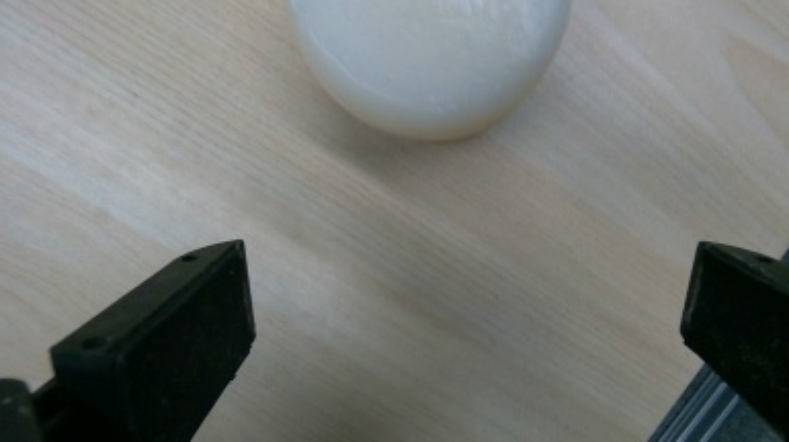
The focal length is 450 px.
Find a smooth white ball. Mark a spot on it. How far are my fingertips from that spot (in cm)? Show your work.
Where the fingertips would meet: at (462, 252), depth ≈ 11.2 cm
Smooth white ball: at (427, 52), depth ≈ 9.0 cm
Forward = object depth − fingertip depth = 9.0 − 11.2 = -2.2 cm
Right of the fingertips ≈ -0.9 cm
Down from the fingertips ≈ -4.2 cm
Straight-line distance = √(forward² + right² + down²) = √((-2.2)² + (-0.9)² + (-4.2)²) = 4.8 cm
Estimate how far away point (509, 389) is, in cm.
14.8
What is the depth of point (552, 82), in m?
0.134
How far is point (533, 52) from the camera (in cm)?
9.5
